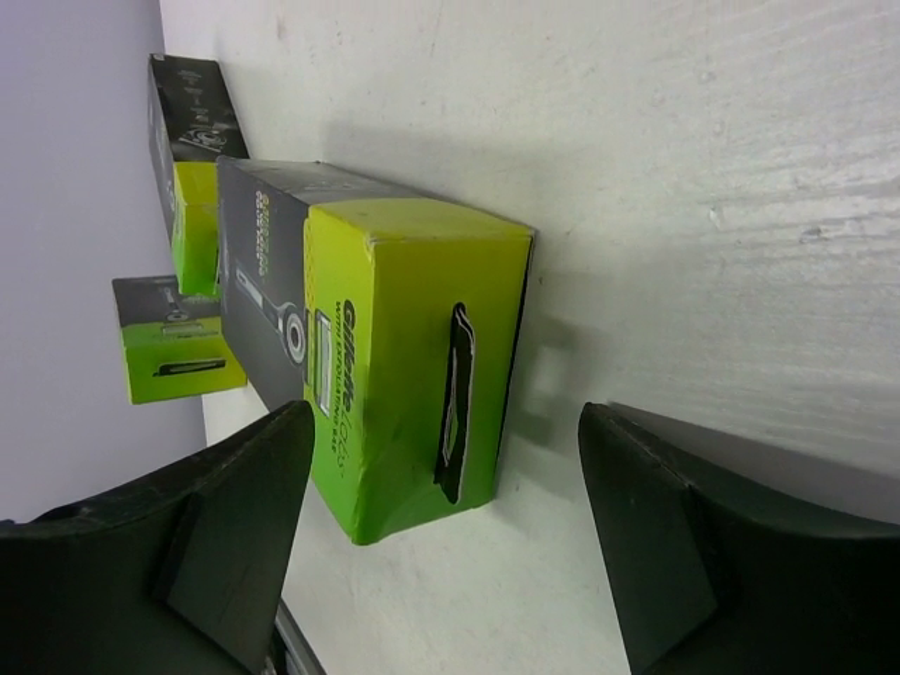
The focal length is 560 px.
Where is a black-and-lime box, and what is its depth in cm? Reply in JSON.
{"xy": [194, 130], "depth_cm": 41.8}
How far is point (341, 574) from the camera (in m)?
0.350
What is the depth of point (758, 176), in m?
0.108
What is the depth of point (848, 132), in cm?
9.4
